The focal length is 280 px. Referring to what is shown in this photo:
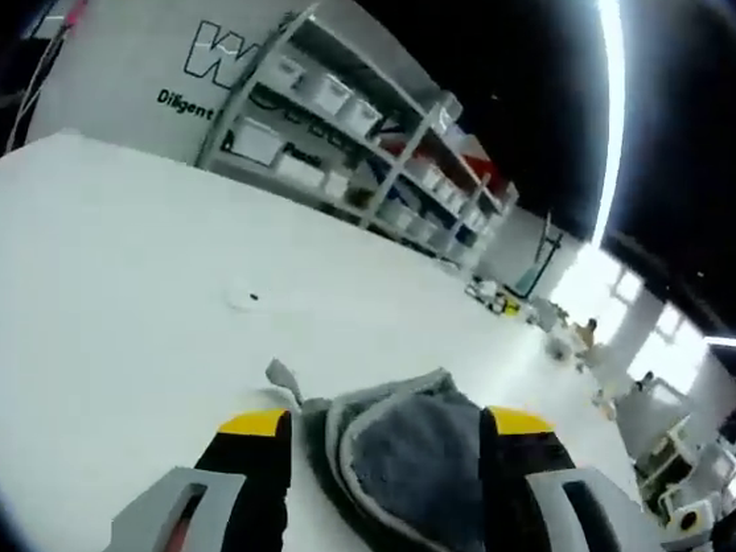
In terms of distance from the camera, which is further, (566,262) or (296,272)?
(566,262)

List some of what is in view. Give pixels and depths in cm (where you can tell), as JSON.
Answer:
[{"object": "white table", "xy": [112, 276]}, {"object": "grey towel", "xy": [410, 468], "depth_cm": 13.1}]

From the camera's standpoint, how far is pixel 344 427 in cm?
14.1

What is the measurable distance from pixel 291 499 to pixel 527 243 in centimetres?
631.0

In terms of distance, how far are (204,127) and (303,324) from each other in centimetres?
235.0

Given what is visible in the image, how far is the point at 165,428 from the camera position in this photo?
0.323 feet

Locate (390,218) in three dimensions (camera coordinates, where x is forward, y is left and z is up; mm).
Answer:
(3336, -268, 697)

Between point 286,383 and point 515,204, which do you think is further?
point 515,204

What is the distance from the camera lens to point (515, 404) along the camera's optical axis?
340 mm

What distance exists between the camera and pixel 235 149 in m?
1.79

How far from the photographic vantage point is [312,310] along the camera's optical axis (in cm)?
30.4

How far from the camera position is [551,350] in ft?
3.15

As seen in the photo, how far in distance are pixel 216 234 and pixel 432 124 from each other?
2.77 meters

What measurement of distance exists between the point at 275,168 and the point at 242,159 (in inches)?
13.31

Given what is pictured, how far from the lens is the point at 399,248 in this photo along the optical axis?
117.2cm

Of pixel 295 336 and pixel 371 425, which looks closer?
pixel 371 425

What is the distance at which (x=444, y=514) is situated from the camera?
4.04 inches

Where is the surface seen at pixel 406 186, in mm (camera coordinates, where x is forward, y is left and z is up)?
(3752, -525, 1251)
